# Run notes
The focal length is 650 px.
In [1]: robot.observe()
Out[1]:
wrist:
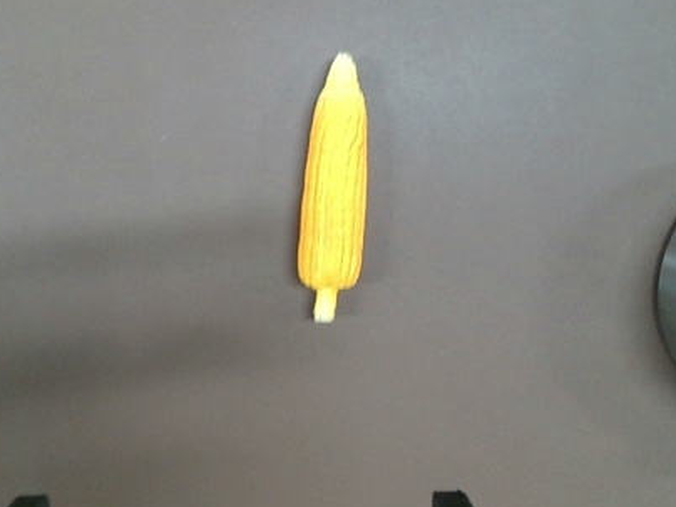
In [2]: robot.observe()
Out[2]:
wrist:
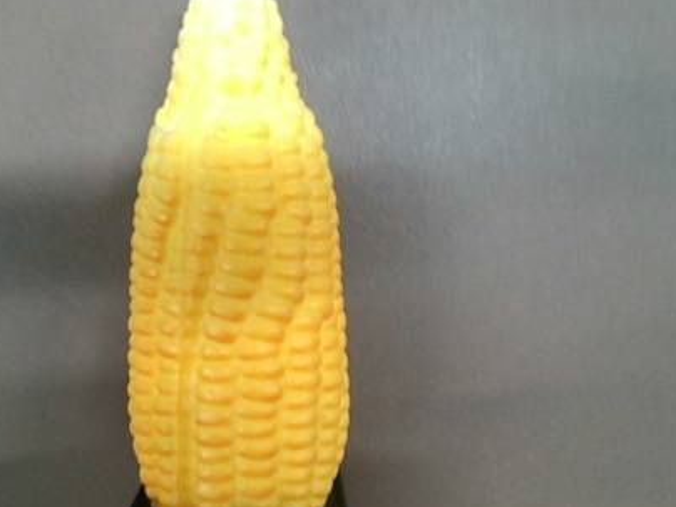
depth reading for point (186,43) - 12.2 centimetres
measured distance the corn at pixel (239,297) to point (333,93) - 5.8 centimetres
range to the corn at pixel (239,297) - 11.9 centimetres
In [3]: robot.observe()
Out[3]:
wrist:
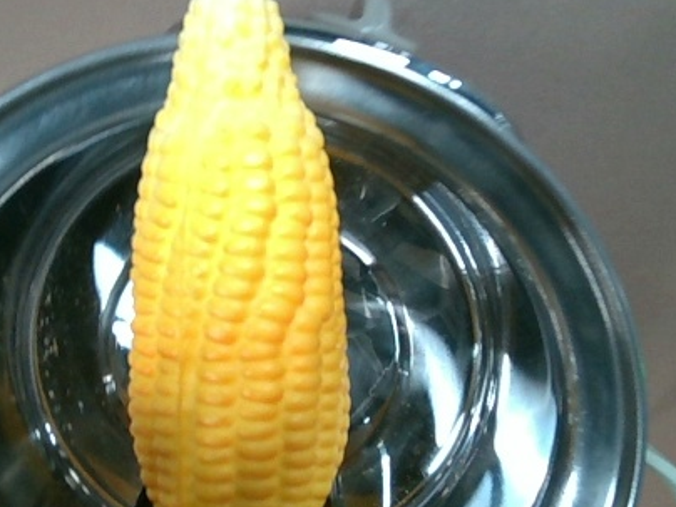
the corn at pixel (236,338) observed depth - 13.0 centimetres
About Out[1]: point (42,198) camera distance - 51.5 centimetres
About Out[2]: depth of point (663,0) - 15.7 centimetres
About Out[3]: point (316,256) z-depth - 13.6 centimetres
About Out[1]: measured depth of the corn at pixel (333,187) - 49.7 centimetres
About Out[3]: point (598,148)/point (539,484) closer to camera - Point (539,484)
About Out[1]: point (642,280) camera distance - 55.7 centimetres
